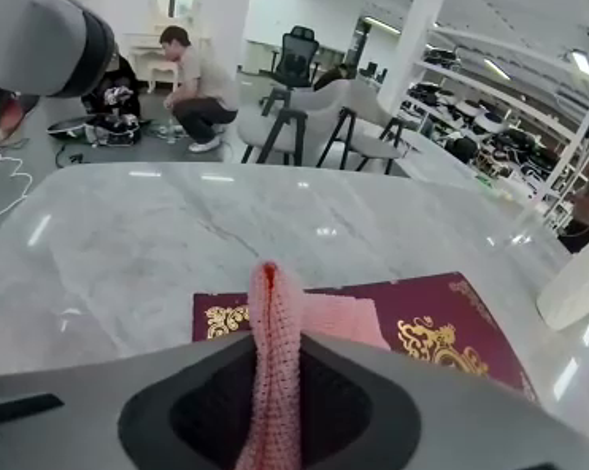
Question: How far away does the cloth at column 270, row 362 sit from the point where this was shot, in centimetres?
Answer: 9cm.

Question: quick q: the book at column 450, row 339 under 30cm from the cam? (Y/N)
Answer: Y.

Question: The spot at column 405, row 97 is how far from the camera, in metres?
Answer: 2.51m.

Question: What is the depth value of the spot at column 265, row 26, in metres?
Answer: 3.46m.

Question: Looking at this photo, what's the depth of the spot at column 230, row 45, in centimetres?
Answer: 248cm.

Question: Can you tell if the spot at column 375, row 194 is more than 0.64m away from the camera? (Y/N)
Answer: N.

